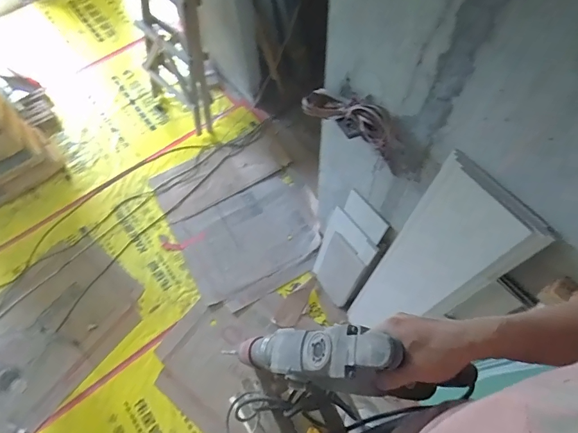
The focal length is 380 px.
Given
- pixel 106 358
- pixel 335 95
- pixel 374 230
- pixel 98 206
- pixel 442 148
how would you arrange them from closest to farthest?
pixel 442 148, pixel 335 95, pixel 374 230, pixel 106 358, pixel 98 206

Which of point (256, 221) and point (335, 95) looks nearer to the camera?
point (335, 95)

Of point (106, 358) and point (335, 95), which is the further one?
point (106, 358)

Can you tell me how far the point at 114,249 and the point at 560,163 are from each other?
7.652 ft

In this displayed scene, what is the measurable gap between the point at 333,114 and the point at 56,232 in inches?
78.98

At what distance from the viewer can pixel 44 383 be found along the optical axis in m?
1.963

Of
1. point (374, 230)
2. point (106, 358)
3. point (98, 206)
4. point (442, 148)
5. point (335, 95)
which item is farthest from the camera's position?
point (98, 206)

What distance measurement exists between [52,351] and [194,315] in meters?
0.755

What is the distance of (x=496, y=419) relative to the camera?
0.302 m

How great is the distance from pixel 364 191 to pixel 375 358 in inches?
42.71

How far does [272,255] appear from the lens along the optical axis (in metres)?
2.347

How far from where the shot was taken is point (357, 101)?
3.926 ft

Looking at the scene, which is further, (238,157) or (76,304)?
(238,157)

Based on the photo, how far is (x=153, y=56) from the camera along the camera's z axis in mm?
2308

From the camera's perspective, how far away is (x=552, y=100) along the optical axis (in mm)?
706

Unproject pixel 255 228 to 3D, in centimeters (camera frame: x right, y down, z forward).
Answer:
(-21.1, 7.5, 241.5)

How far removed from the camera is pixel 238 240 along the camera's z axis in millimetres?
2396

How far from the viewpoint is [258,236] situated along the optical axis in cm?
240.9

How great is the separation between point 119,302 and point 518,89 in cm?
220.7

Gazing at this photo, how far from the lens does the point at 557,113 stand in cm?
71.6

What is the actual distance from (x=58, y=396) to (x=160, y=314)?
639mm

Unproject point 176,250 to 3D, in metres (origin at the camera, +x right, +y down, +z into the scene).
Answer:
(-0.674, 0.202, 2.298)

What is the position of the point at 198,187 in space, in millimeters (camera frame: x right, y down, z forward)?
(-585, -189, 2472)
